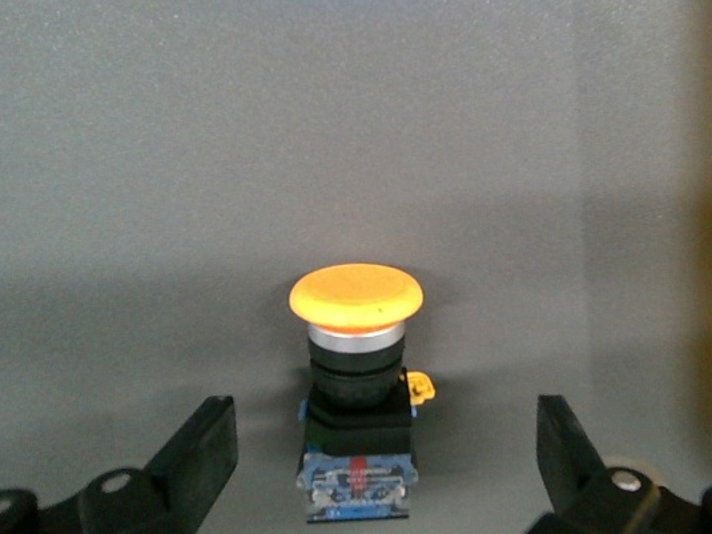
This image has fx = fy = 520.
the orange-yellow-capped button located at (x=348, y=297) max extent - 1.6 inches
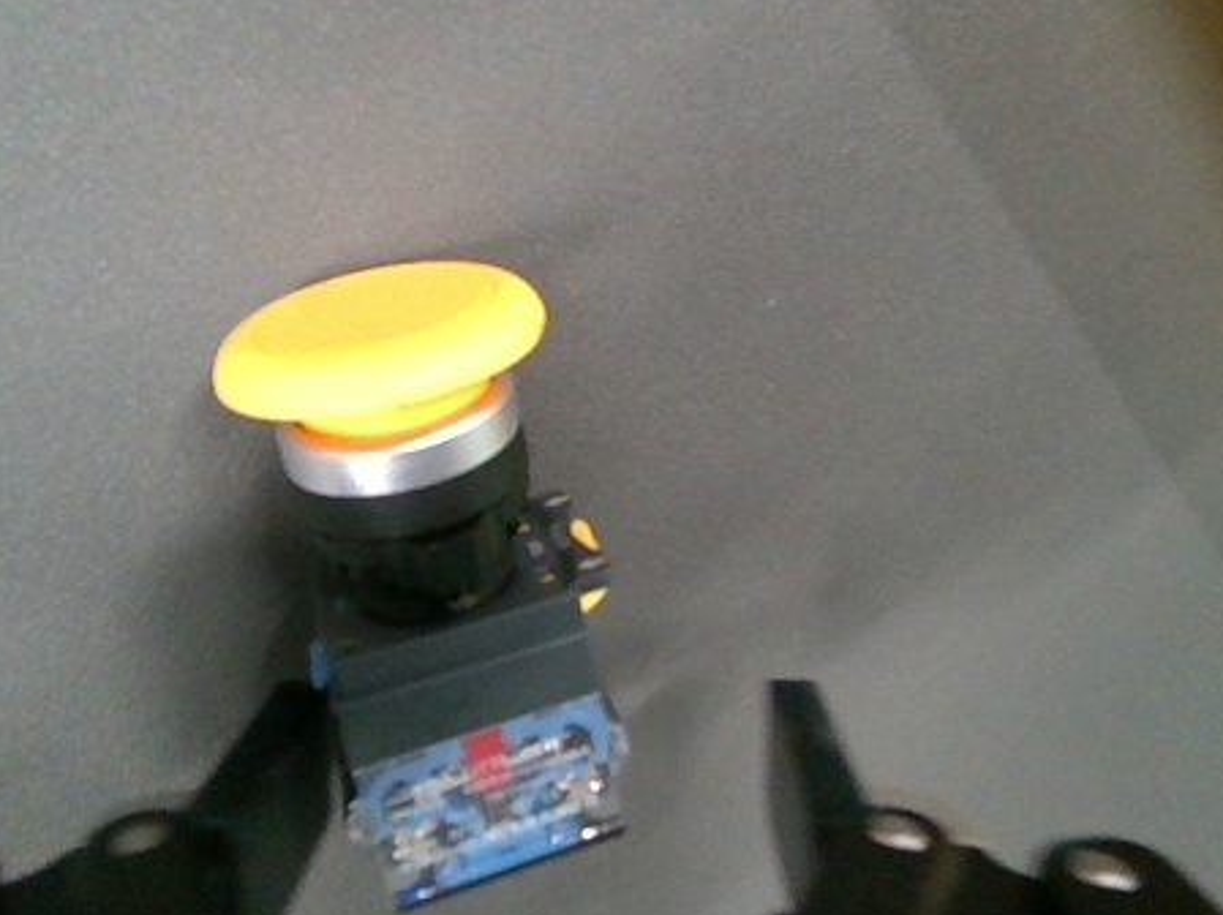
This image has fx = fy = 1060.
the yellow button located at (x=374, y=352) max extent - 1.5 inches
